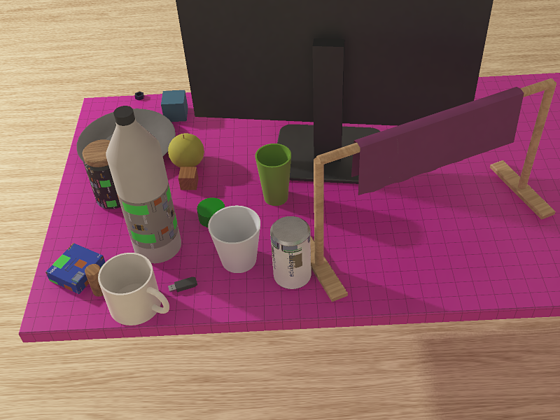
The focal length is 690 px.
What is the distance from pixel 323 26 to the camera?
1.225 meters

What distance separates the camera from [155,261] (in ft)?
4.118

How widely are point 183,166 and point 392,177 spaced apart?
18.32 inches

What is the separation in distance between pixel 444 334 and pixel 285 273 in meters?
0.845

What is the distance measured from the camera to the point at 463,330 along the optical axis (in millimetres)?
1865

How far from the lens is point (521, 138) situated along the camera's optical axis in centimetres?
145.4

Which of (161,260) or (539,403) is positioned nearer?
(161,260)

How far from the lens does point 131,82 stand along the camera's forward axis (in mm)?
2732

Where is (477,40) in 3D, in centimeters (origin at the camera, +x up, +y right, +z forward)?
(29.5, 34.3, 120.7)

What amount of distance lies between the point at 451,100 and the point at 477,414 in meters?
0.823

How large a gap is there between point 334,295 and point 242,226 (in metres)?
0.208

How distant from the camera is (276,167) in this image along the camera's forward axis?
4.141ft

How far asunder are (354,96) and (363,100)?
0.020m

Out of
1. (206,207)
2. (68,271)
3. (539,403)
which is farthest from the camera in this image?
(539,403)

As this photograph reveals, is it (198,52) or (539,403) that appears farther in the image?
(539,403)

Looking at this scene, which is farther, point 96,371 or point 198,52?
point 96,371

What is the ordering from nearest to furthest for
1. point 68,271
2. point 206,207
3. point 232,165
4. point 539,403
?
point 68,271 → point 206,207 → point 232,165 → point 539,403

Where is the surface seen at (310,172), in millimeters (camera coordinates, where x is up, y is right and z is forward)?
(75, 61, 1394)

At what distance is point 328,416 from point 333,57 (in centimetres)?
91.2

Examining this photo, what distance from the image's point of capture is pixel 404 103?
1322mm

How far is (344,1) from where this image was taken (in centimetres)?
118.5

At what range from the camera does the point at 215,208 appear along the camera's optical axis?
1.309m

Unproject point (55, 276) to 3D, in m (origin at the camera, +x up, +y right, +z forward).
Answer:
(-0.117, -0.393, 1.215)
